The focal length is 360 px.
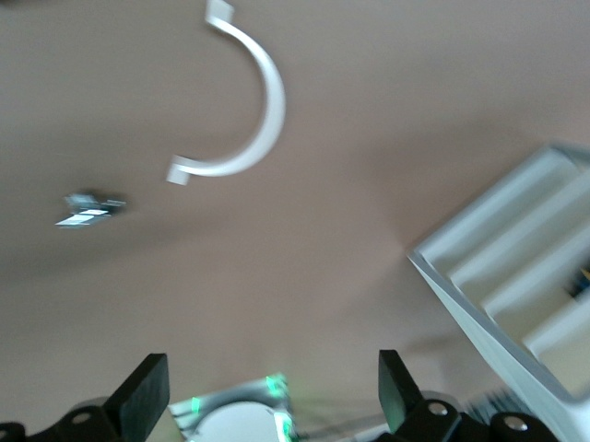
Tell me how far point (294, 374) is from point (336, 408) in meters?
0.15

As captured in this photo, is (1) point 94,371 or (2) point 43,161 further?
(1) point 94,371

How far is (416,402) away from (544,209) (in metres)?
0.48

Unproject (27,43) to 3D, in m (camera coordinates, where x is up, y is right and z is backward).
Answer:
(0.170, -0.253, -0.333)

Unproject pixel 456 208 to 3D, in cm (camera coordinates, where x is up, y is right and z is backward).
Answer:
(2.6, 24.6, -55.1)

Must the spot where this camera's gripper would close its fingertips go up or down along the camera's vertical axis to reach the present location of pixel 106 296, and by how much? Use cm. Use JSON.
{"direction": "down", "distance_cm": 3.1}

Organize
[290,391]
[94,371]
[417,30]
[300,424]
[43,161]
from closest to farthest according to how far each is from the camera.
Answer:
1. [43,161]
2. [417,30]
3. [94,371]
4. [290,391]
5. [300,424]

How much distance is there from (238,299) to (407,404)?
0.43m

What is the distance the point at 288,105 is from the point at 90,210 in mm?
254

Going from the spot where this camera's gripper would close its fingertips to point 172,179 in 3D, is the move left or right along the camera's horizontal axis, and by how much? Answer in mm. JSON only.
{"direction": "left", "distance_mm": 134}

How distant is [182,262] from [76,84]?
0.24 meters

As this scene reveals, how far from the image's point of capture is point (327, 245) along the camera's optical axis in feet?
1.71

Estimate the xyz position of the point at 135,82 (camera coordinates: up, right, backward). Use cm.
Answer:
(14.8, -16.8, -36.9)

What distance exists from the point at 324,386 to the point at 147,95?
0.56m

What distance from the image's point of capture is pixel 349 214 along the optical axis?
50.7 cm

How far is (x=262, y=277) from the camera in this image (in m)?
0.52

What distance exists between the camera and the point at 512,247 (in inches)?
18.87

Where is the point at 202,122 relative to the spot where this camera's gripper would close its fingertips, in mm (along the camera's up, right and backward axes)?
(178, -98, -239)

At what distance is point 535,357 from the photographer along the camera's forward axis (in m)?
0.38

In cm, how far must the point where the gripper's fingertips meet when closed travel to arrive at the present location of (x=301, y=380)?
52.3

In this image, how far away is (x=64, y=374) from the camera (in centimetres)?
50.5

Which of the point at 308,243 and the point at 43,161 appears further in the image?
the point at 308,243

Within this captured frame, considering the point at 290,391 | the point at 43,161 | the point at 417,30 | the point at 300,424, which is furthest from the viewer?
the point at 300,424

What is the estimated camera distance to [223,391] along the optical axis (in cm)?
60.1

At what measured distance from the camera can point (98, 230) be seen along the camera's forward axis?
1.401 feet

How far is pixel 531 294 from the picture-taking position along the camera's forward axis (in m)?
0.44

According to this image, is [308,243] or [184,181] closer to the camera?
[184,181]
